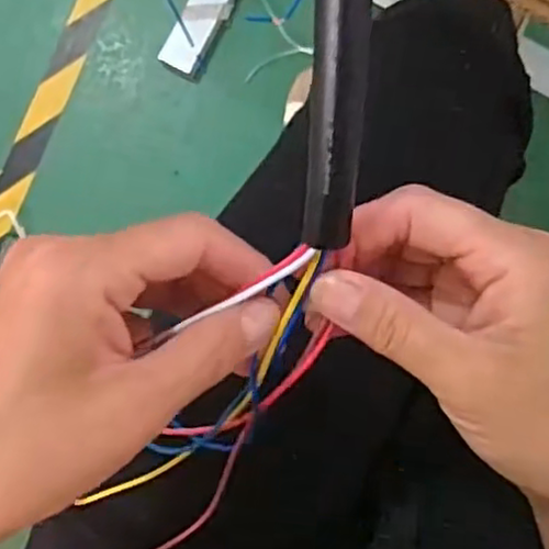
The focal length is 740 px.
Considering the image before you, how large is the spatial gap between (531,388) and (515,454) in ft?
0.076

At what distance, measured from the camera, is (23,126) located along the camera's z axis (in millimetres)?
994

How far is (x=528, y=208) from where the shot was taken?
0.988 metres

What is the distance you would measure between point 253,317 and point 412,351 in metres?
0.052

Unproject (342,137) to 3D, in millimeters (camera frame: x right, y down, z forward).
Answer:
(19, -38, 201)

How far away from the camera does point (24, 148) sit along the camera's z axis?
0.999m

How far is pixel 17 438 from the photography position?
0.687 feet

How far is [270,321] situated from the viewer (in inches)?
9.73

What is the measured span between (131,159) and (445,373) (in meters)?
0.833

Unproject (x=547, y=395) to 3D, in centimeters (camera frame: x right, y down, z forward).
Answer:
(8.2, 3.6, 22.1)

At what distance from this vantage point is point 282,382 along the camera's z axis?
275 millimetres

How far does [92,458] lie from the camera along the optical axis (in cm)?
21.6

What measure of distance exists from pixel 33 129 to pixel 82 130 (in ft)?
0.216

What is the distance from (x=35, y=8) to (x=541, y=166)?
707mm

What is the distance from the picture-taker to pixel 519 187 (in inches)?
38.61

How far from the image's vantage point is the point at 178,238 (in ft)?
0.755

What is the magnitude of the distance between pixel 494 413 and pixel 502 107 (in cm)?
30.3

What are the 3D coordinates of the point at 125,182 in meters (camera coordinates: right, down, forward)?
(-0.199, -0.125, 1.006)
